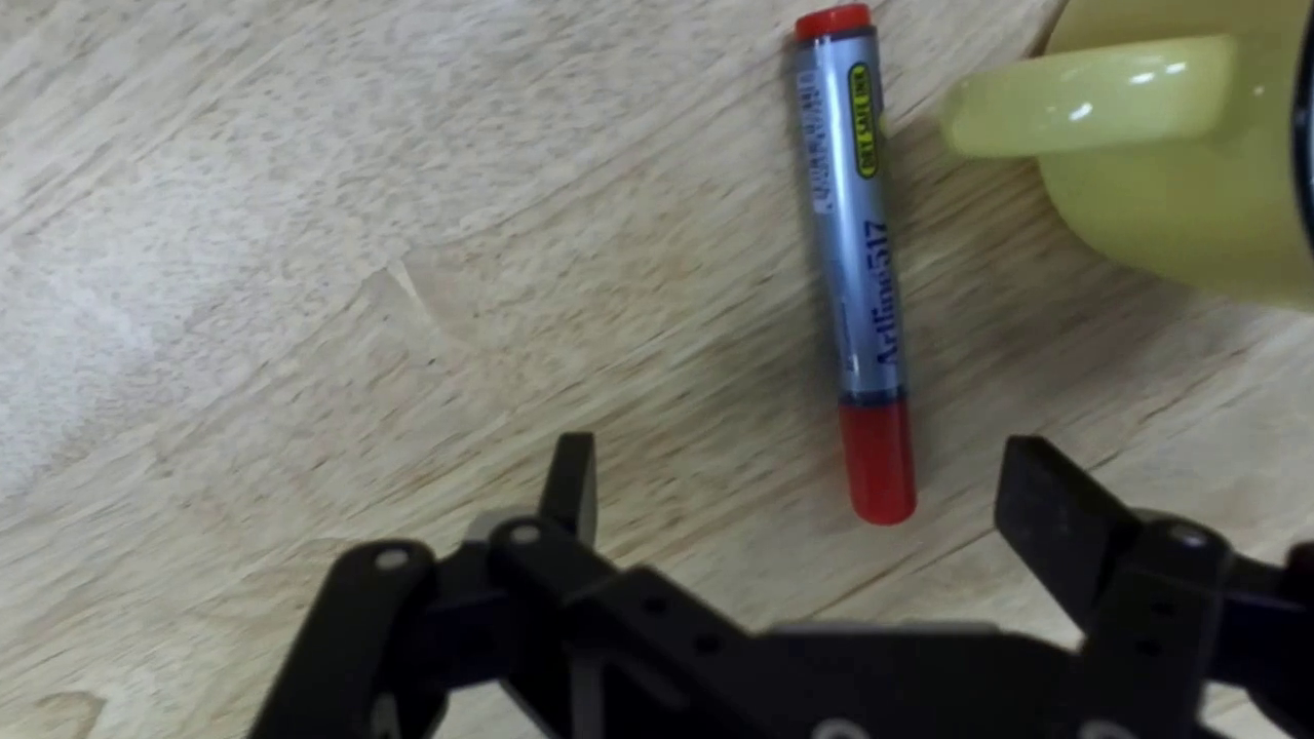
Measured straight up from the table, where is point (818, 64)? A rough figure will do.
18 millimeters
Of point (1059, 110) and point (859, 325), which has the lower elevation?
Point (859, 325)
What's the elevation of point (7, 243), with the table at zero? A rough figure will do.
0 millimeters
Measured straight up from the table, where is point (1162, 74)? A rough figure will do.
75 millimeters
